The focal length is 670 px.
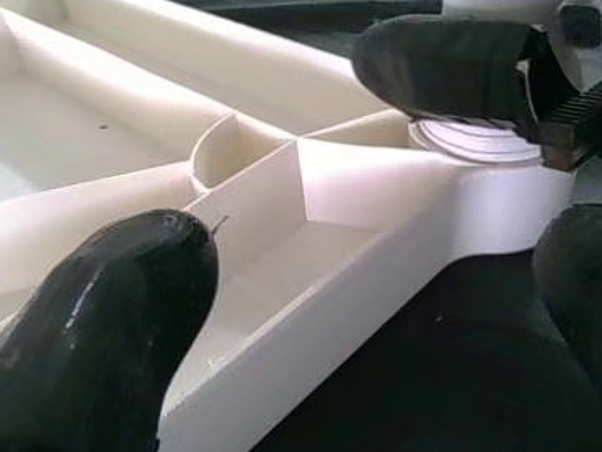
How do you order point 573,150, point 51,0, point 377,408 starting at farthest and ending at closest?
point 51,0, point 377,408, point 573,150

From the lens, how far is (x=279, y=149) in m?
0.196

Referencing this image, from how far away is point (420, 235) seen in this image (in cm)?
18.3

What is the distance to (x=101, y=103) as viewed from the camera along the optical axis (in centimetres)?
28.8

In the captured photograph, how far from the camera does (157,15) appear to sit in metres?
0.315

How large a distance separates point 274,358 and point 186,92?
116 millimetres

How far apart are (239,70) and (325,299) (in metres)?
0.156

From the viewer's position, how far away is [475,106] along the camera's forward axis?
157mm

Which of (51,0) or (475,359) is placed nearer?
(475,359)

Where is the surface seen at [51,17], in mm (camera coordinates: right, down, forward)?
(-142, -119, 382)

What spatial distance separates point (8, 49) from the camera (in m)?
0.323

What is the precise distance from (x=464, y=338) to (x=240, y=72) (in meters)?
0.154

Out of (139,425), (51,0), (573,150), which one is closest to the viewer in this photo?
(139,425)

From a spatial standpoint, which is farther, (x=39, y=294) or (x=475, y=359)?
(x=475, y=359)

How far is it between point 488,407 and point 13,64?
0.273 meters

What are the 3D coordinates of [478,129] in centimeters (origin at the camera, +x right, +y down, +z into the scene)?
(4.8, -2.6, 17.8)

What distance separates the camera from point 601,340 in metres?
0.081

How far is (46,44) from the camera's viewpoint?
0.298 m

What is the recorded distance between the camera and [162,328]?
8.2 centimetres

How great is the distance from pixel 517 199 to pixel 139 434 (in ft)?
0.476

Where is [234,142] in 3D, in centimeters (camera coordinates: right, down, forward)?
(-2.1, -2.7, 21.6)

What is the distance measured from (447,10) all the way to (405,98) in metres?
0.035

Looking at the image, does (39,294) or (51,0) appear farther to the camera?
(51,0)
